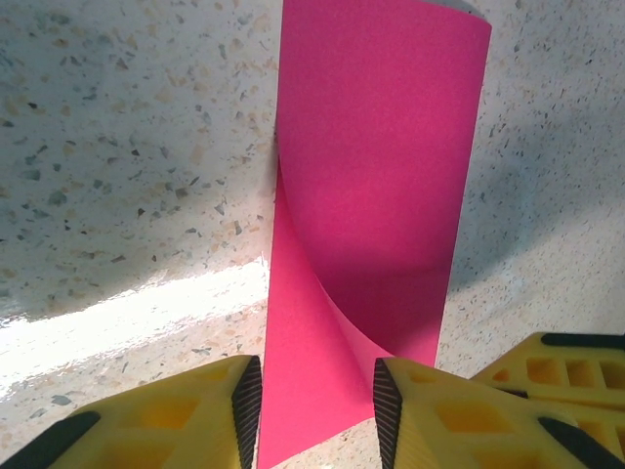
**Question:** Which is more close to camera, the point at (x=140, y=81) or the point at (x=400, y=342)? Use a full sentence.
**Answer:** Of the point at (x=140, y=81) and the point at (x=400, y=342), the shallower in depth is the point at (x=140, y=81).

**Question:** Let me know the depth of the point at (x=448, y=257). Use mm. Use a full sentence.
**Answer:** From the lens, the point at (x=448, y=257) is about 192 mm away.

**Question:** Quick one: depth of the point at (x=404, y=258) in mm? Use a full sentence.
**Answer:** Measured from the camera, the point at (x=404, y=258) is 172 mm away.

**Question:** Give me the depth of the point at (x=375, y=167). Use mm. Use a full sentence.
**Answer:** From the viewpoint of this photo, the point at (x=375, y=167) is 143 mm away.

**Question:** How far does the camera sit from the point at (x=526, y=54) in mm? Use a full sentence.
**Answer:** The depth of the point at (x=526, y=54) is 173 mm.

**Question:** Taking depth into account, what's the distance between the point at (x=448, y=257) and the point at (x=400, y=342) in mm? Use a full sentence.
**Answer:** Taking depth into account, the point at (x=448, y=257) and the point at (x=400, y=342) are 49 mm apart.

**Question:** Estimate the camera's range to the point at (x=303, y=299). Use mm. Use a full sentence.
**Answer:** Along the camera's viewing axis, the point at (x=303, y=299) is 145 mm out.

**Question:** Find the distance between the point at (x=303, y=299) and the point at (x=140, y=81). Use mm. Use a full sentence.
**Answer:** The point at (x=140, y=81) lies at a distance from the point at (x=303, y=299) of about 91 mm.

